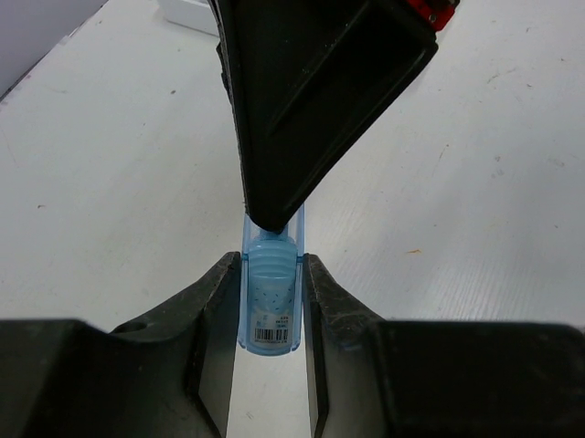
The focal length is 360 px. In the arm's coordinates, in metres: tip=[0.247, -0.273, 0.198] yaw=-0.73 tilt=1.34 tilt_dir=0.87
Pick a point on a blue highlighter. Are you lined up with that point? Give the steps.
Blue highlighter: pixel (269, 332)
Where the gripper would land if lowered vertically: (272, 262)
Gap right in the image ≈ -0.002 m
Gap up in the image ≈ -0.028 m
Image right, in the arm's axes = (cos(yaw), sin(yaw)) = (cos(-0.73), sin(-0.73)) = (0.745, -0.667)
Image up, in the arm's axes = (-sin(yaw), cos(yaw)) = (0.667, 0.745)
Move = gap right × image right + gap up × image up = -0.002 × (0.745, -0.667) + (-0.028) × (0.667, 0.745) = (-0.020, -0.020) m
Target = tip + move = (0.247, -0.273) + (-0.020, -0.020) = (0.227, -0.293) m
Length of the move = √((-0.020)² + (-0.020)²) = 0.028 m
Lined up (within 0.02 m)? 0.028 ≥ 0.02, so no
